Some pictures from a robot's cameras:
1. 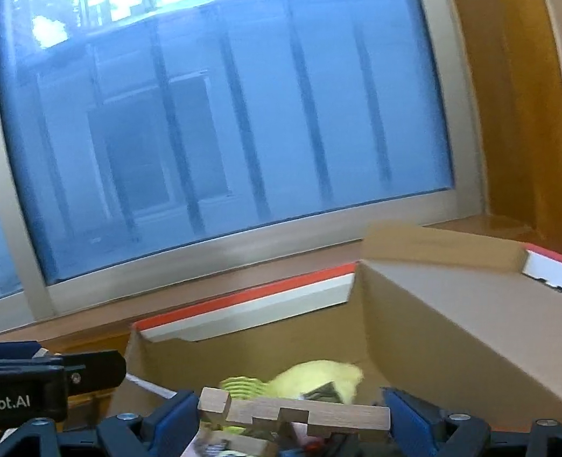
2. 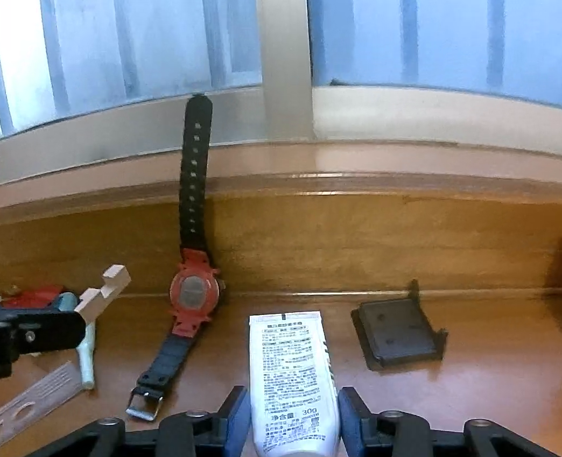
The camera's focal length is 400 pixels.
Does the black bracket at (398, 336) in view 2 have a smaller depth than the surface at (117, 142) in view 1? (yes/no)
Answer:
yes
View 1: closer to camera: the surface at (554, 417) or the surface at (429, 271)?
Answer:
the surface at (554, 417)
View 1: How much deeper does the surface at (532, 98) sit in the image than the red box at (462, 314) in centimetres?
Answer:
19.8 cm
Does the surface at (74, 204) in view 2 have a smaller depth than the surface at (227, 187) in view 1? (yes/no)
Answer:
yes
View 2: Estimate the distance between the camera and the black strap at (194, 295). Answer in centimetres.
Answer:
27.8 cm
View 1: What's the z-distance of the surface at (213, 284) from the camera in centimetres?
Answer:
51.5 cm
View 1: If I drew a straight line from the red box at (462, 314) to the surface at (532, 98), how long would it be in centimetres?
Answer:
38.4 cm
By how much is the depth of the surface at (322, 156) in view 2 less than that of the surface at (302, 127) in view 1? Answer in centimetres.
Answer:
25.9 cm
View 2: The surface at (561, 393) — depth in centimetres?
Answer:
19.1 cm
